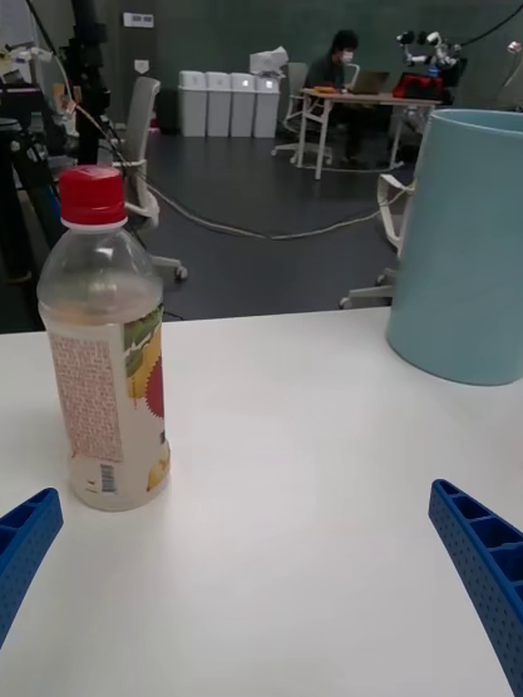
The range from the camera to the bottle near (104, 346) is 0.25 metres.
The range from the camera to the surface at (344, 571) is 0.29 metres.
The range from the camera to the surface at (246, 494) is 0.34 metres.
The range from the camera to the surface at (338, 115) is 5.20 metres.
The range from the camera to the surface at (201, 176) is 4.89 metres.
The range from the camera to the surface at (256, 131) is 6.44 metres.
